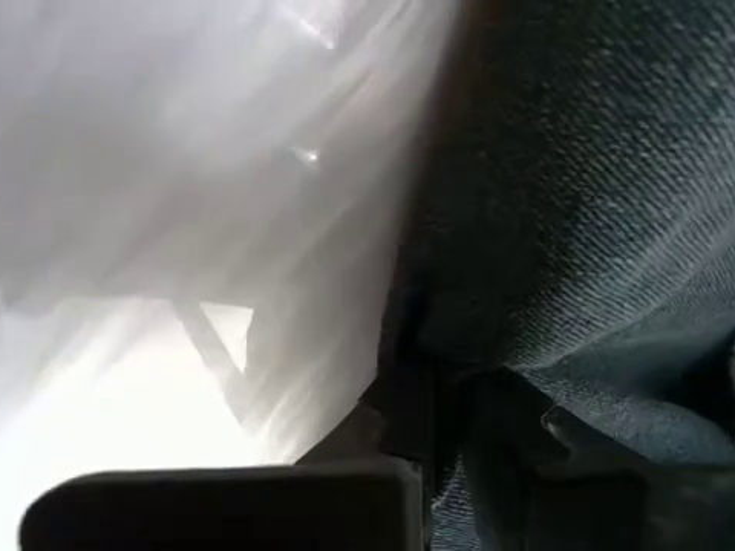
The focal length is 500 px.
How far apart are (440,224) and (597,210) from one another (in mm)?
31

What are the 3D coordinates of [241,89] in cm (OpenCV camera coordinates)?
(-1.8, -2.6, 7.2)

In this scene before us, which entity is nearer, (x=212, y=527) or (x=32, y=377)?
(x=212, y=527)

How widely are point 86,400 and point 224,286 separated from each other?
3.2 centimetres

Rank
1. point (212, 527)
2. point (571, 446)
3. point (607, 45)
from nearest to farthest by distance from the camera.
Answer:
1. point (212, 527)
2. point (571, 446)
3. point (607, 45)

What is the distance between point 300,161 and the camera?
0.275 feet

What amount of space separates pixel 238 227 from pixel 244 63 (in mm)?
27

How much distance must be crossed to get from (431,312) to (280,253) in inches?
1.30

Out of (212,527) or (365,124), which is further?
(365,124)

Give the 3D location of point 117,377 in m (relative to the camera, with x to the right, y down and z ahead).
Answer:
(-0.045, 0.019, 0.092)

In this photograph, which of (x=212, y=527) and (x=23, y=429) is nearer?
(x=212, y=527)

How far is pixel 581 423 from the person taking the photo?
2.65 inches

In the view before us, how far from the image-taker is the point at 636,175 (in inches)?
3.61

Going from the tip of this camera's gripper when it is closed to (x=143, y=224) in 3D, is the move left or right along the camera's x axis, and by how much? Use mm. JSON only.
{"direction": "left", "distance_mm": 51}

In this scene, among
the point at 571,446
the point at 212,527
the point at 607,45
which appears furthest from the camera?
the point at 607,45

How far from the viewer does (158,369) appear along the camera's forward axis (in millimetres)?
96

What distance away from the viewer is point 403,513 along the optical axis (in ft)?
0.117

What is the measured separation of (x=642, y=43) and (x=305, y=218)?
67 mm

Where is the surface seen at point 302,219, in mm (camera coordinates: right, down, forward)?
(-12, -10, 91)

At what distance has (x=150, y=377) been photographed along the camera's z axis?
0.096 m

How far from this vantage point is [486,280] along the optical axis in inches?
4.03

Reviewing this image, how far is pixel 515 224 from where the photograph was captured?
0.098m

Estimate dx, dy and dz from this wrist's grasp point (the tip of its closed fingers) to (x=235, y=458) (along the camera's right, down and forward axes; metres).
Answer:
(-0.050, 0.026, 0.017)

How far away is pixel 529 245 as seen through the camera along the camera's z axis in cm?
9.8

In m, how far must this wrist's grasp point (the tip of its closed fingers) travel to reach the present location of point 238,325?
0.044

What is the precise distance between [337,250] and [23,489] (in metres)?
0.075
